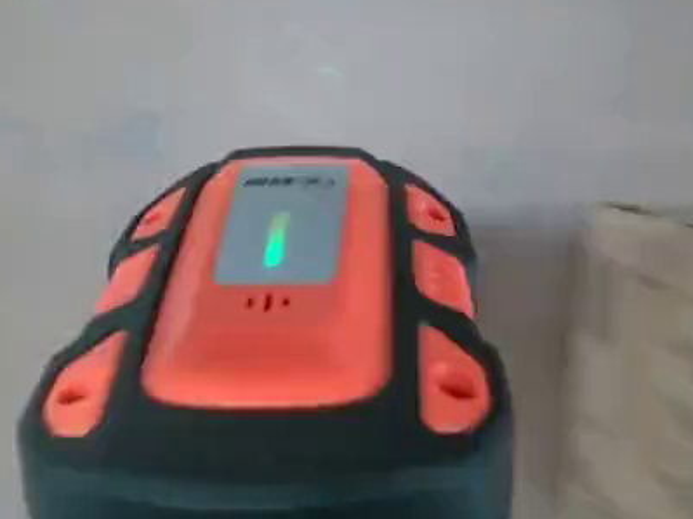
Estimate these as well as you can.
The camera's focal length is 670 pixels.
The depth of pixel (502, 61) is 372 mm.
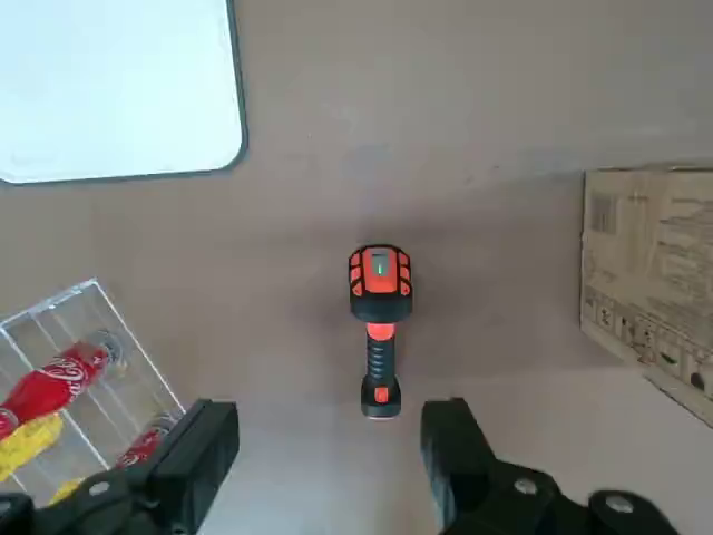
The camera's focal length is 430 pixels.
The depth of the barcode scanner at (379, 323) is 454 mm.
